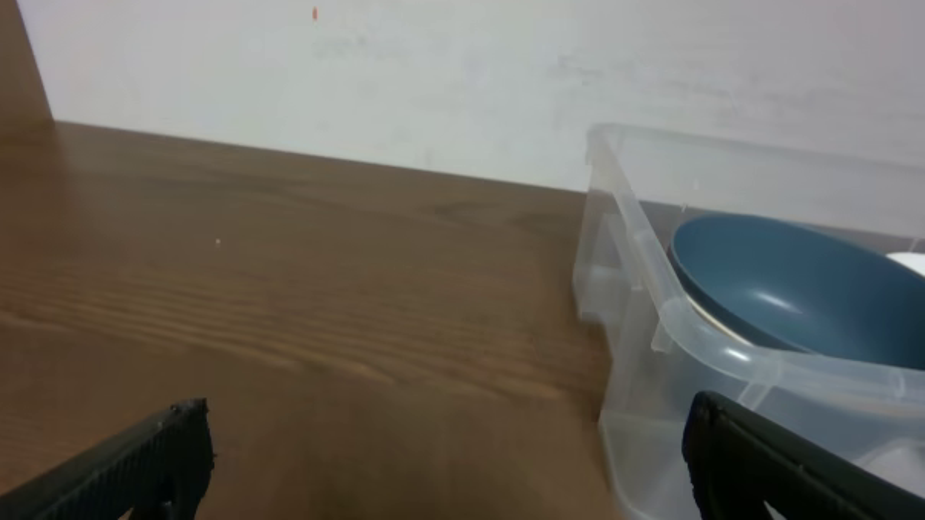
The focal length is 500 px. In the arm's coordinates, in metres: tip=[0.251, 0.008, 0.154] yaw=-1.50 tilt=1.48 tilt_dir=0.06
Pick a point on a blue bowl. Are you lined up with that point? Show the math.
Blue bowl: pixel (807, 292)
Spot straight below the gripper: below the picture
Error right in the picture ≈ 0.280 m
Error up in the picture ≈ 0.225 m
Picture right, in the arm's axes = (cos(yaw), sin(yaw)) = (cos(-1.50), sin(-1.50)) = (0.071, -0.997)
Picture up, in the arm's axes = (-sin(yaw), cos(yaw)) = (0.997, 0.071)
Move = error right × picture right + error up × picture up = 0.280 × (0.071, -0.997) + 0.225 × (0.997, 0.071) = (0.244, -0.263) m
Goal = tip + move = (0.251, 0.008) + (0.244, -0.263) = (0.495, -0.255) m
Distance to move = √(0.244² + (-0.263)²) = 0.359 m
Lined up (within 0.02 m)? 0.359 ≥ 0.02, so no
